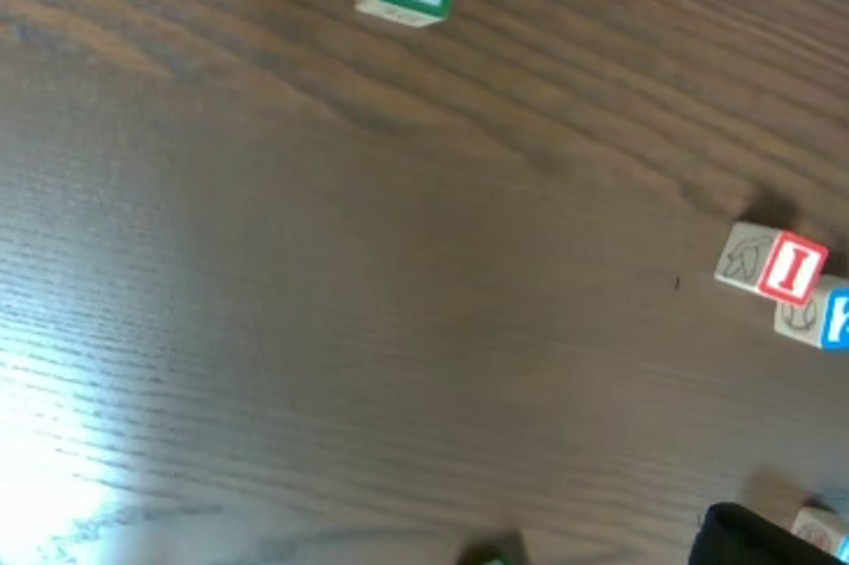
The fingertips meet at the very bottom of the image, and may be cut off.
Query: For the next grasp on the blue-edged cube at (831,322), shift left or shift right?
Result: right
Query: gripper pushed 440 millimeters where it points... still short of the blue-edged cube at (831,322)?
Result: no
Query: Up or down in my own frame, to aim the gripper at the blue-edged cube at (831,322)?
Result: down
